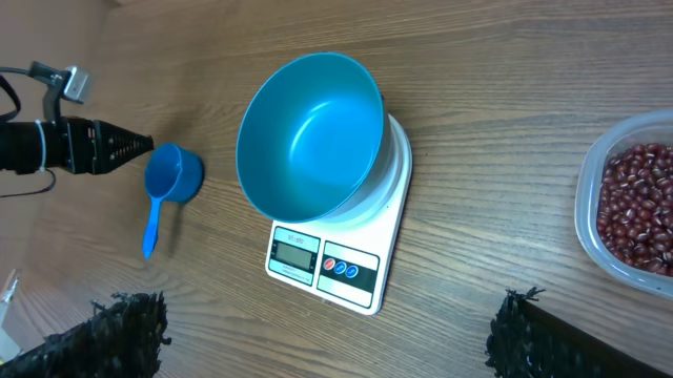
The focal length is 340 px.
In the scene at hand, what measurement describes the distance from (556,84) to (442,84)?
4.23 inches

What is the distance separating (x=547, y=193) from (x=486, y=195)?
0.050 meters

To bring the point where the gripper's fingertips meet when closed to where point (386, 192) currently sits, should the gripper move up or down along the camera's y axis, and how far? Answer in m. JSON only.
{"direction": "up", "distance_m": 0.029}

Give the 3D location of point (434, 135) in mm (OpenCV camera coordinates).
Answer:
(108, -55, 364)

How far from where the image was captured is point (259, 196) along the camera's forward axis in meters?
0.347

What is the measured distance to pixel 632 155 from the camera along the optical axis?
243 mm

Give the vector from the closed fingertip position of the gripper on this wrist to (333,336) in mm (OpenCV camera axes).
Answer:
(1, 128, 276)

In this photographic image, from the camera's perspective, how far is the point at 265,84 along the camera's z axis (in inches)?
14.11

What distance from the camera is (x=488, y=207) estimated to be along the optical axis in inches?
12.70

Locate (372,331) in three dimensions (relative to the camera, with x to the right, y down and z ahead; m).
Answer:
(0.040, 0.149, 0.351)

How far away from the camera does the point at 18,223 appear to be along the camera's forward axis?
2.593 feet

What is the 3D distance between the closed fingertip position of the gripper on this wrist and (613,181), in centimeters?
25.5

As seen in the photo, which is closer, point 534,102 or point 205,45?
point 534,102

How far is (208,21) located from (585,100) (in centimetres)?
60.7

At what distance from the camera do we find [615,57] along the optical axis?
0.298 meters

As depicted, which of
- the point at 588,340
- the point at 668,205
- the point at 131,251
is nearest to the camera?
the point at 588,340

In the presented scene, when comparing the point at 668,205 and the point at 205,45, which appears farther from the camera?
the point at 205,45

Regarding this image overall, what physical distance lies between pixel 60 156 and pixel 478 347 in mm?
506

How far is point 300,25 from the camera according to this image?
19.91 inches

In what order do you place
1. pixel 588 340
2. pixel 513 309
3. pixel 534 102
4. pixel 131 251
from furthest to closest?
pixel 131 251, pixel 534 102, pixel 513 309, pixel 588 340

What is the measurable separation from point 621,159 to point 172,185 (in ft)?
1.789

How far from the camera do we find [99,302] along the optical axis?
0.602 metres

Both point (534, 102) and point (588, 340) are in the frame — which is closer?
point (588, 340)

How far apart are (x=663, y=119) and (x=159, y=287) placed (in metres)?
0.611

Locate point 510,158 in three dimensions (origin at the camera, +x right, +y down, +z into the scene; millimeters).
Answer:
(168, -28, 322)

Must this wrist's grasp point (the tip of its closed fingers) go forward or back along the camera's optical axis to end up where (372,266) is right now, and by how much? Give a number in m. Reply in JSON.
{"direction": "forward", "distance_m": 0.250}

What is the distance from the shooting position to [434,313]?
0.326 m
